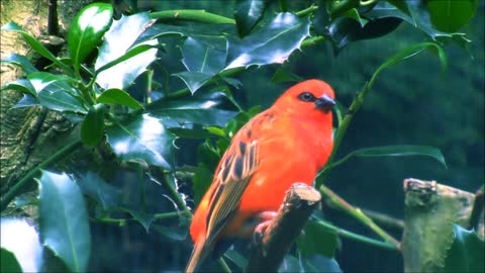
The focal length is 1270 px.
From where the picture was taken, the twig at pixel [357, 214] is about 73.0 cm away.
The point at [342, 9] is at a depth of 52.2 cm.
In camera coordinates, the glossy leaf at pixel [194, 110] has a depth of 57.2 cm.
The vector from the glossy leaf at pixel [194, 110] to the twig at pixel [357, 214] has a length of 19.0 cm.
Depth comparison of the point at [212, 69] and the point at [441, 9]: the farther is the point at [212, 69].
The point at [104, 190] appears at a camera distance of 59.9 cm.
